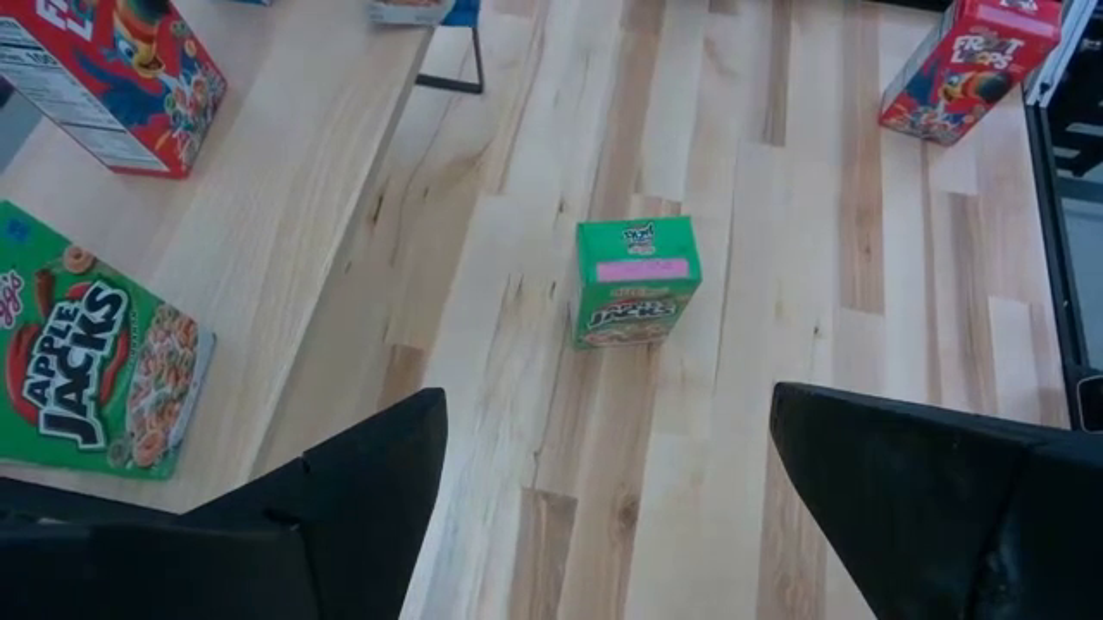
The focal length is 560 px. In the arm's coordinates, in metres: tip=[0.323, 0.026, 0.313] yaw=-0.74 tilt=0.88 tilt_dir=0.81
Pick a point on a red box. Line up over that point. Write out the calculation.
Red box: pixel (105, 59)
Where the gripper would land: (563, 575)
Offset right in the image: about -0.213 m
Offset up in the image: about 0.187 m
Image right, in the arm's axes = (cos(yaw), sin(yaw)) = (cos(-0.74), sin(-0.74)) = (0.738, -0.674)
Image up, in the arm's axes = (-sin(yaw), cos(yaw)) = (0.674, 0.738)
Move = offset right * image right + offset up * image up = -0.213 * (0.738, -0.674) + 0.187 * (0.674, 0.738) = (-0.031, 0.282) m
Target = tip + move = (0.323, 0.026) + (-0.031, 0.282) = (0.292, 0.308) m
Length of the move = sqrt((-0.031)^2 + 0.282^2) = 0.284 m
Lined up before moving (within 0.02 m)? 0.284 >= 0.02, so no
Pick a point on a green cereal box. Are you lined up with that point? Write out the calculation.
Green cereal box: pixel (638, 252)
Where the gripper would land: (563, 575)
Offset right in the image: about 0.041 m
Offset up in the image: about 0.161 m
Image right, in the arm's axes = (cos(yaw), sin(yaw)) = (cos(-0.74), sin(-0.74)) = (0.738, -0.674)
Image up, in the arm's axes = (-sin(yaw), cos(yaw)) = (0.674, 0.738)
Move = offset right * image right + offset up * image up = 0.041 * (0.738, -0.674) + 0.161 * (0.674, 0.738) = (0.139, 0.091) m
Target = tip + move = (0.323, 0.026) + (0.139, 0.091) = (0.462, 0.117) m
Length of the move = sqrt(0.139^2 + 0.091^2) = 0.166 m
Lined up (within 0.02 m)? 0.166 >= 0.02, so no
